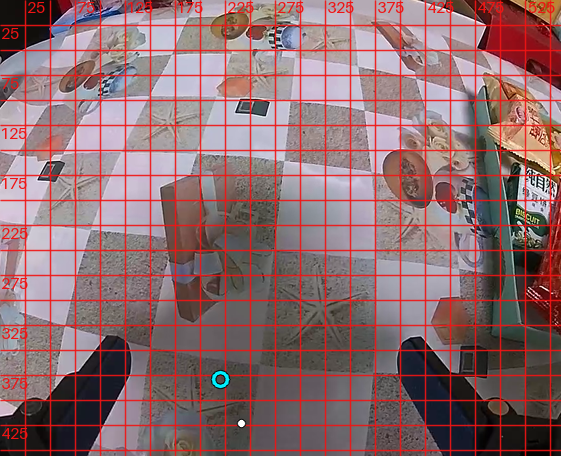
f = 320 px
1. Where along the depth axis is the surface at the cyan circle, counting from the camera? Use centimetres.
The depth is 15.3 cm.
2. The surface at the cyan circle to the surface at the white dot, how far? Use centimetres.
My estimate is 2.7 cm.
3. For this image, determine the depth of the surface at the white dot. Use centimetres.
It's about 14.2 cm away.
